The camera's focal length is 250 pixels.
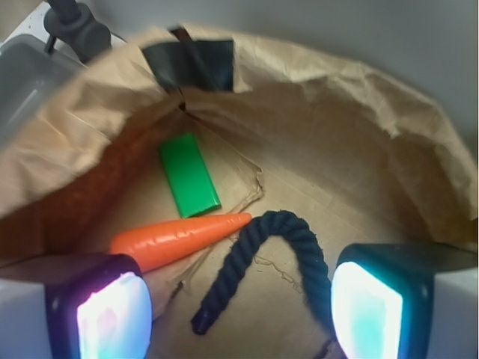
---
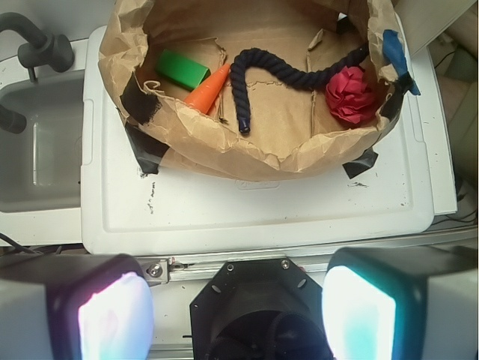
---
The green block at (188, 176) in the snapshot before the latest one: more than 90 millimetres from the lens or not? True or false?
true
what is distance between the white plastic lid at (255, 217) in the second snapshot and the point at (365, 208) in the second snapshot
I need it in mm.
126 millimetres
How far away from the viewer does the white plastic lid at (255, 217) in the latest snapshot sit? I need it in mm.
278 millimetres
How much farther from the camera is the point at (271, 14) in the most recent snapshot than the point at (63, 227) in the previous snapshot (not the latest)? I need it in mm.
117 millimetres
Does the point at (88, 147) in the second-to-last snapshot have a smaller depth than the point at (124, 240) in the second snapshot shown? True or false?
true
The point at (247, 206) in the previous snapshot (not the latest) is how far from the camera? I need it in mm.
186 millimetres
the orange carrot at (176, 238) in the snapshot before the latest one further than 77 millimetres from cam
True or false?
true
